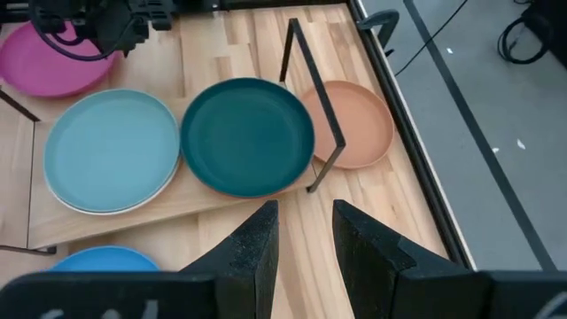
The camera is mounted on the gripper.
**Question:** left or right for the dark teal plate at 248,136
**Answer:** It's left for the dark teal plate at 248,136.

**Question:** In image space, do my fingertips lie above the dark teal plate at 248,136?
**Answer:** No.

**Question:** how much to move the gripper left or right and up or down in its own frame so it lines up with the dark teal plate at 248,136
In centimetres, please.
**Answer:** The gripper should go 6.0cm left and 6.0cm down.

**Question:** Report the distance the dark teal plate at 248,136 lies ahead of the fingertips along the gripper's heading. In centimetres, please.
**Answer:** 31.8cm in the pointing direction.

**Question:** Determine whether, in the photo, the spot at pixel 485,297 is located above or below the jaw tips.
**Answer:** In the photo, the spot at pixel 485,297 is below the jaw tips.

